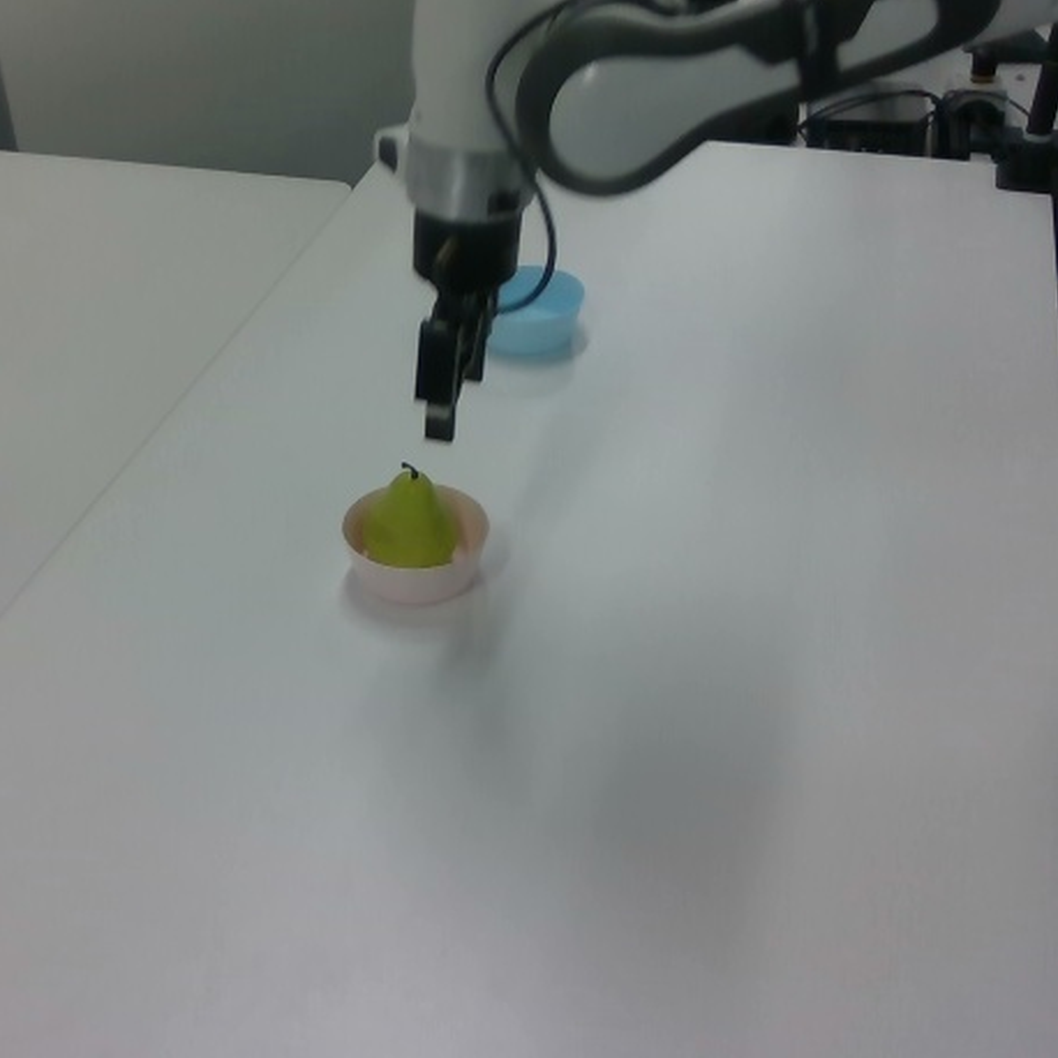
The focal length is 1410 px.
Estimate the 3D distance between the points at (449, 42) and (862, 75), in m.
0.243
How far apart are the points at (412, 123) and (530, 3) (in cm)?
11.6
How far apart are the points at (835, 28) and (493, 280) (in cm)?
28.1
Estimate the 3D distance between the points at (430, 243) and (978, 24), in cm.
35.3
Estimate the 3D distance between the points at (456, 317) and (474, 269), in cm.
3.7
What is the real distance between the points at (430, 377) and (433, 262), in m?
0.082
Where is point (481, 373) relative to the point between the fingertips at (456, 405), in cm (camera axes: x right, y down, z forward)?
2.2, -2.7, 2.8
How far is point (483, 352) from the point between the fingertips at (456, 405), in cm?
5.1
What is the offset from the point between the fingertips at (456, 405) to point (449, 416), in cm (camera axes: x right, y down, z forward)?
-1.0, 1.2, -5.3
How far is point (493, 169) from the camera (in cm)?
90.7
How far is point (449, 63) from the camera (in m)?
0.873
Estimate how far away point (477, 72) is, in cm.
87.0
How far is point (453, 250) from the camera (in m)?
0.948
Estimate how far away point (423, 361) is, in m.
0.964
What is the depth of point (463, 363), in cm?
98.8
